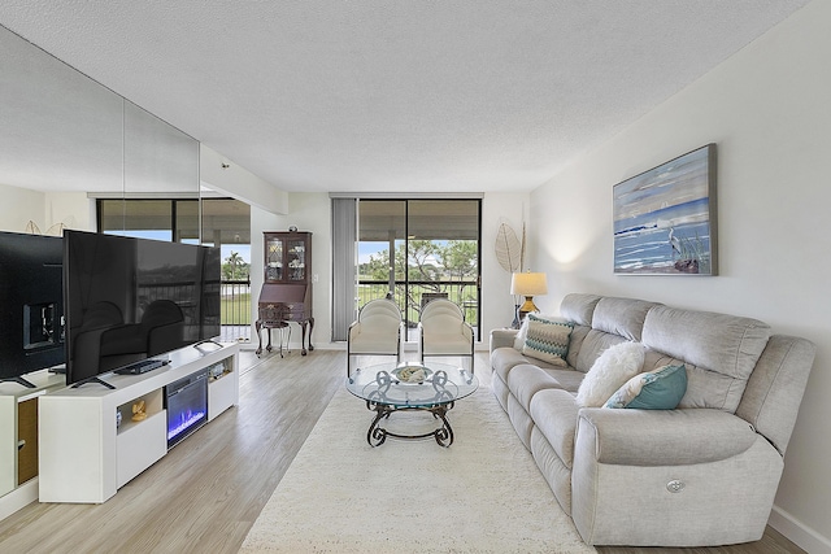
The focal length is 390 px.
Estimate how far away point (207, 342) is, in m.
3.58
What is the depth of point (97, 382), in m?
2.36
